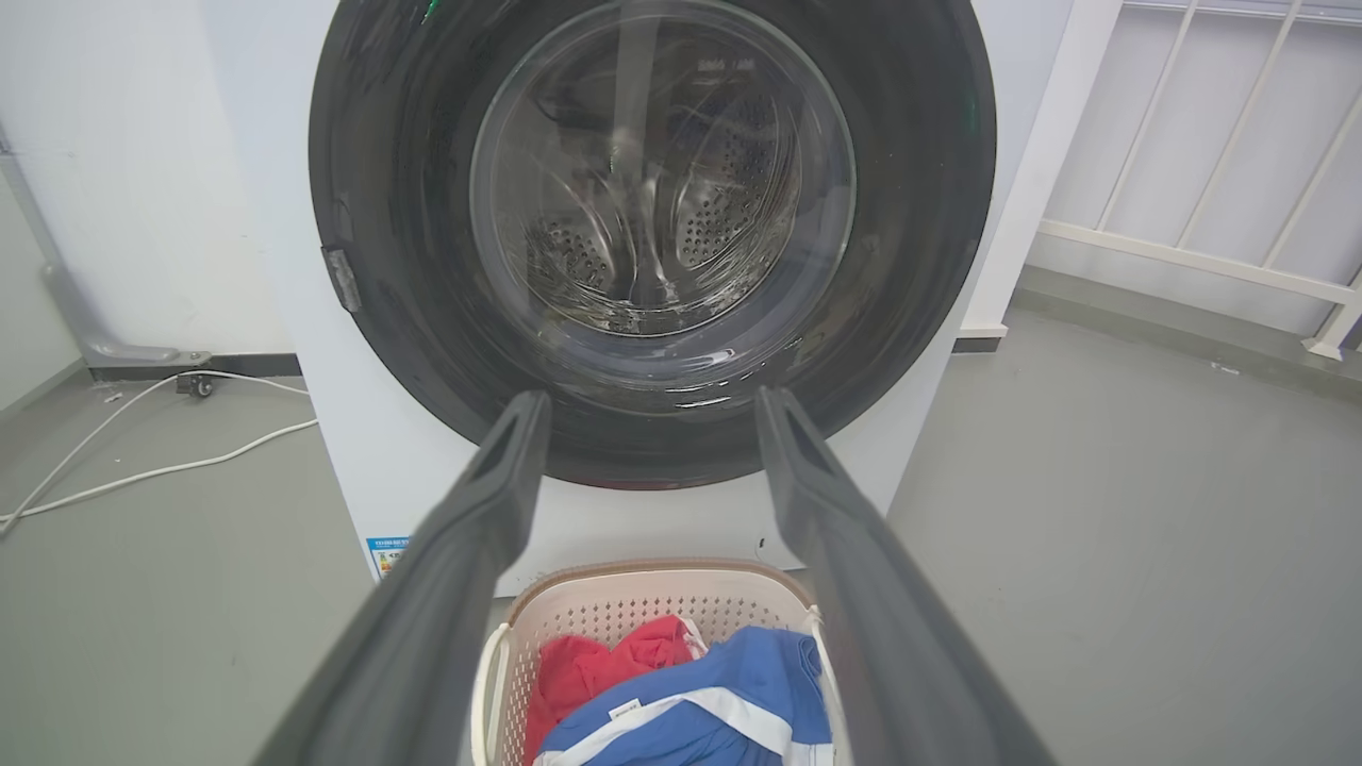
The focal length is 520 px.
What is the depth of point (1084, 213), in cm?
159.9
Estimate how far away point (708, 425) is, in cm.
48.3
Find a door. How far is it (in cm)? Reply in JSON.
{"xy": [915, 212], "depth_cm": 40.2}
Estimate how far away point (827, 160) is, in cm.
41.0
